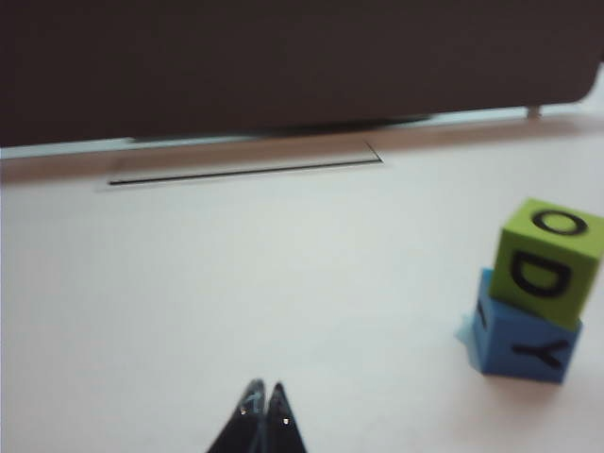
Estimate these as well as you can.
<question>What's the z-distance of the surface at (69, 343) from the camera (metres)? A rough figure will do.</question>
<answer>Roughly 0.33 metres.</answer>
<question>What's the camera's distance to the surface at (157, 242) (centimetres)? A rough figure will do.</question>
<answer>The depth is 45 centimetres.</answer>
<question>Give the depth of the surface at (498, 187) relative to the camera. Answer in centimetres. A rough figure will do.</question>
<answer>53 centimetres or so.</answer>
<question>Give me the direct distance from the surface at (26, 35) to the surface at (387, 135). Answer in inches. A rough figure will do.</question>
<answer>roughly 21 inches</answer>
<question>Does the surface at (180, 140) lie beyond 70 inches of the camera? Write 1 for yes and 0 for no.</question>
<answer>0</answer>
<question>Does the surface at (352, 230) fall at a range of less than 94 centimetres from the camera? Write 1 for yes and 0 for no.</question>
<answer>1</answer>
